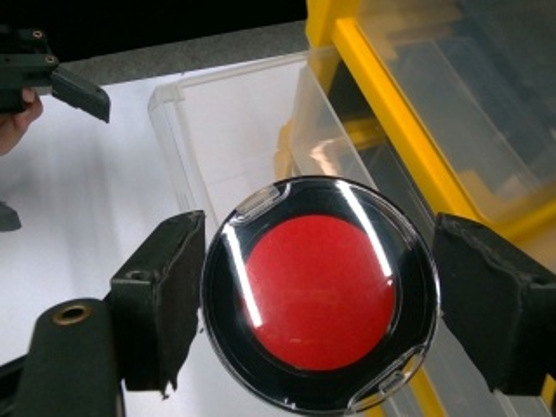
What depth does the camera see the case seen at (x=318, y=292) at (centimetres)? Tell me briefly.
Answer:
The case seen at (x=318, y=292) is at a depth of 8.1 cm.
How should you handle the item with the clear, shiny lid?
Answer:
Grip it gently by its edges
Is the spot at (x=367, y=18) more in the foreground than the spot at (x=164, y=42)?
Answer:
yes
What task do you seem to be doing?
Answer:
You seem to be moving a round black case with a red centre into or out of a clear plastic drawer.
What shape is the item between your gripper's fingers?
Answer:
Round and flat
